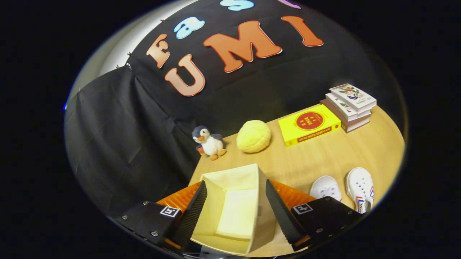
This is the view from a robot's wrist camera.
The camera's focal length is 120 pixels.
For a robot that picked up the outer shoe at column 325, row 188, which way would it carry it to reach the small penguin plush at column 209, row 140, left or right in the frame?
Left.
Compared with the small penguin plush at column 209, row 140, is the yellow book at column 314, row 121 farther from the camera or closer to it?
Closer.
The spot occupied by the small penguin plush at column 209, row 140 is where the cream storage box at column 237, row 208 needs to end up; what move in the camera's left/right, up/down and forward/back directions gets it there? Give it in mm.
Left 151 millimeters, then up 248 millimeters, then forward 306 millimeters.
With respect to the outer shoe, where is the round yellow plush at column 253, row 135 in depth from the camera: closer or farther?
Farther.
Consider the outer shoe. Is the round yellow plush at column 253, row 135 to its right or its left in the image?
Left.
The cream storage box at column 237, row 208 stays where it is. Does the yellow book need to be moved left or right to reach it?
Left.
